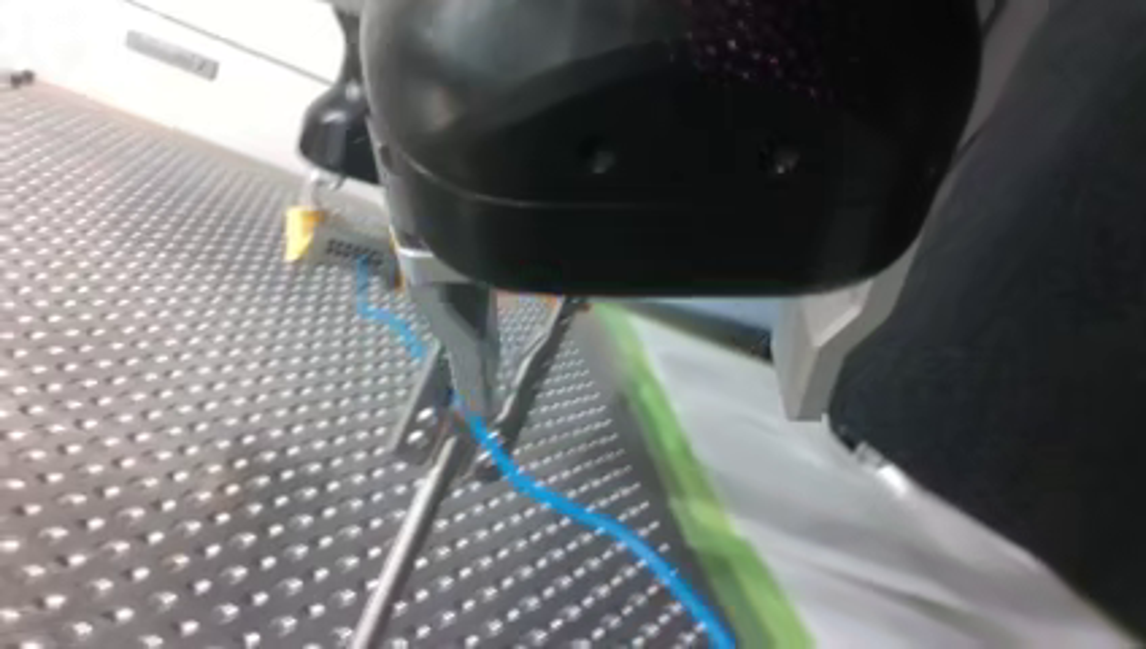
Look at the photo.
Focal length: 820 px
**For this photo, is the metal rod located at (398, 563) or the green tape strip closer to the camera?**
metal rod

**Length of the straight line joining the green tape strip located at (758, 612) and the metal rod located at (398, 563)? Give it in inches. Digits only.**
10.0

